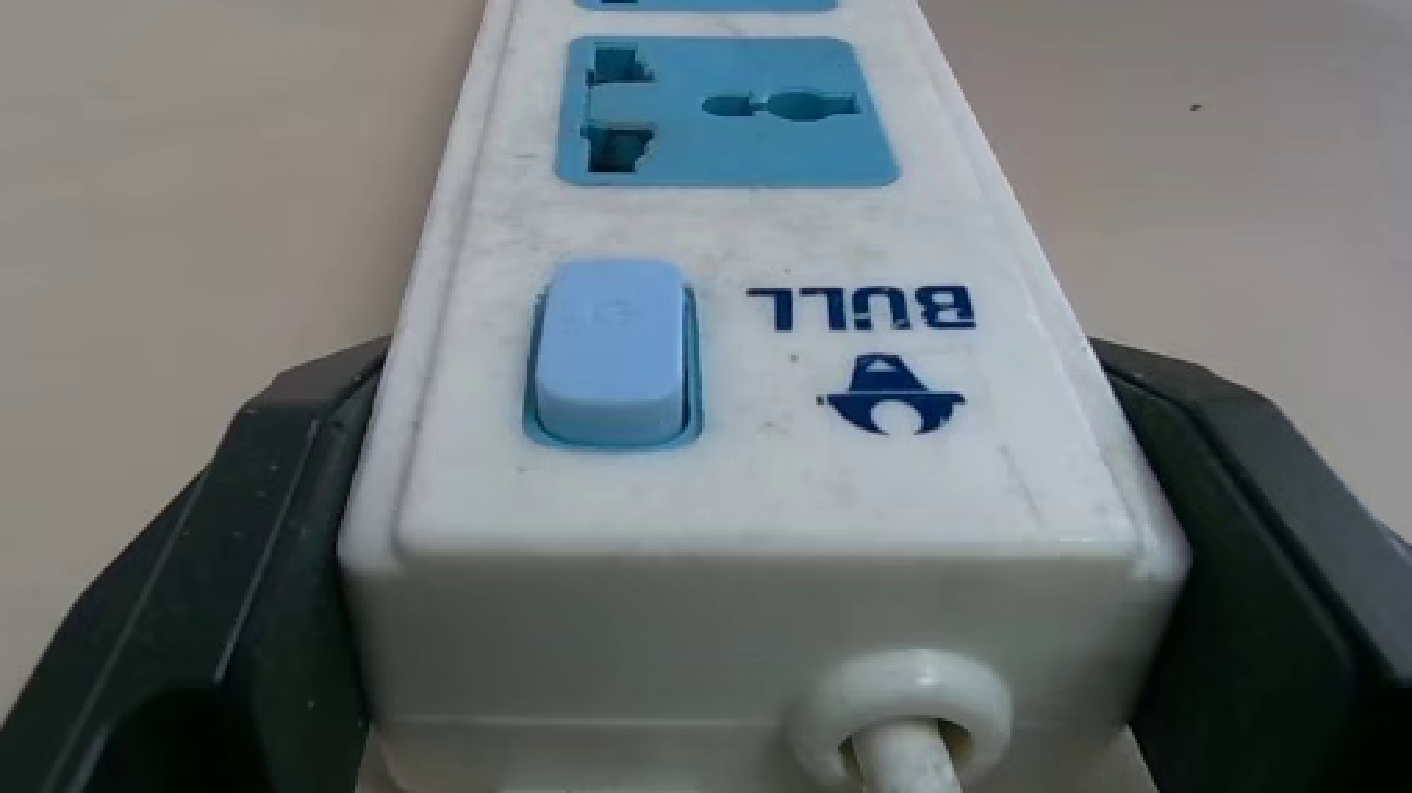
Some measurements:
From the image, the width of the switch near column 617, row 356 is estimated at 1.1 cm.
Looking through the camera, the switch near column 617, row 356 is about 7.7 cm away.
